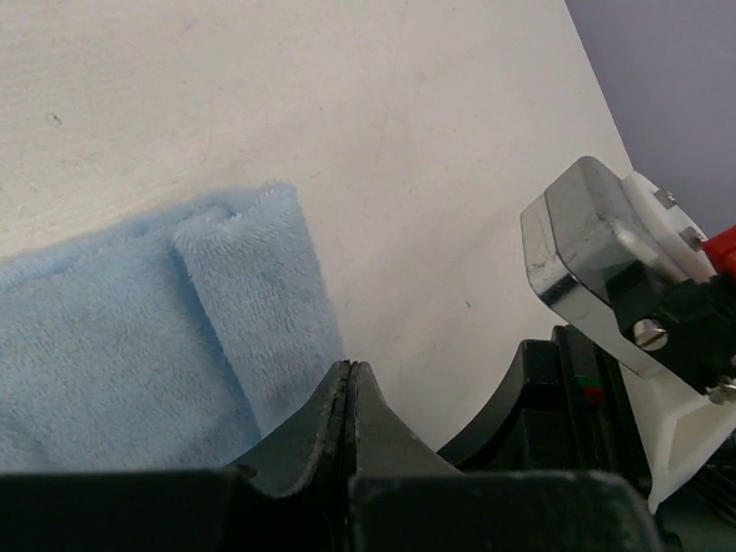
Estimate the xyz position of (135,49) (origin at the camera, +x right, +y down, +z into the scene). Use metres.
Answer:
(-0.094, -0.092, 0.201)

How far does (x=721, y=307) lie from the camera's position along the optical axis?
9.0cm

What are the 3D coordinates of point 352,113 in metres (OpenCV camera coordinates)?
(-0.008, -0.088, 0.267)

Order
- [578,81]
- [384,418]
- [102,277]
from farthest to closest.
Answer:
1. [578,81]
2. [102,277]
3. [384,418]

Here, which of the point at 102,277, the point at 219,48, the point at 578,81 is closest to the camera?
the point at 102,277

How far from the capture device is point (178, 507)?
32mm

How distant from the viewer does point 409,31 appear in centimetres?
30.8

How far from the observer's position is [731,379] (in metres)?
0.10

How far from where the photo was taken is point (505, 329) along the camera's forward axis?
1.027 ft

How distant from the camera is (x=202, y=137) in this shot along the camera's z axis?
21.1 centimetres

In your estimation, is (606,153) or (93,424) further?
(606,153)

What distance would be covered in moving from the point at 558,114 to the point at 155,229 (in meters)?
0.35

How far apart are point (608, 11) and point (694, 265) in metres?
0.50

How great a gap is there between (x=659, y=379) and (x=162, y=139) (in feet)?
0.64

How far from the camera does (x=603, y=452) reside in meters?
0.12

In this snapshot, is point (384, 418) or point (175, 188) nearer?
point (384, 418)

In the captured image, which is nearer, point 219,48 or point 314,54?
point 219,48

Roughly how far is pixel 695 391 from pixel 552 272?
0.132ft

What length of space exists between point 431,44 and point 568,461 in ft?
0.92

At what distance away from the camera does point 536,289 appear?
106 mm

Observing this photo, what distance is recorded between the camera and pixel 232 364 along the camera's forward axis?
19.2 centimetres

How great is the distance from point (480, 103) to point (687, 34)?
274 mm

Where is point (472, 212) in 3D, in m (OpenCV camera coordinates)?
(0.067, -0.041, 0.314)
